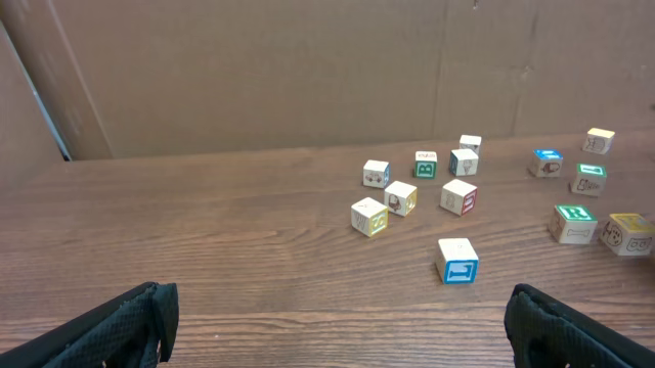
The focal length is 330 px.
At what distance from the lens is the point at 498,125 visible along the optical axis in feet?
2.001

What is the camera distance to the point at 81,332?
6.5cm

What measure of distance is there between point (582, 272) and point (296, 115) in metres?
0.487

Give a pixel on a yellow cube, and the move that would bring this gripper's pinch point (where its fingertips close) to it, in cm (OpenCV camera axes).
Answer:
(625, 234), offset (29.4, 1.5, 22.9)

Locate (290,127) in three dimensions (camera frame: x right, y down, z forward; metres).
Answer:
(-0.075, -0.111, 0.641)

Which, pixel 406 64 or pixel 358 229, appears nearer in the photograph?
pixel 358 229

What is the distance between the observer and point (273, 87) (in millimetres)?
604

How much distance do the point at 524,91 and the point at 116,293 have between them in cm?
66.7

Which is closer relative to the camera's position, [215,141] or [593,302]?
[593,302]

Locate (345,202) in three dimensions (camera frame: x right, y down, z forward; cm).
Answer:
(2.2, 2.4, 45.4)

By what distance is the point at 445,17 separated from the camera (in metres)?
0.525

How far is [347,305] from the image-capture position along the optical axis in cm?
30.3

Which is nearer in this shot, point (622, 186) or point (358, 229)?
point (358, 229)

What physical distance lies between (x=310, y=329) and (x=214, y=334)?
0.271 ft

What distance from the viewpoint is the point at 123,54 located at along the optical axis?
595mm

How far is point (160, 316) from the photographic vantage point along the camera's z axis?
91mm

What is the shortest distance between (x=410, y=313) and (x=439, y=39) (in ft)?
1.464

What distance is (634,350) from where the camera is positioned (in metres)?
0.060
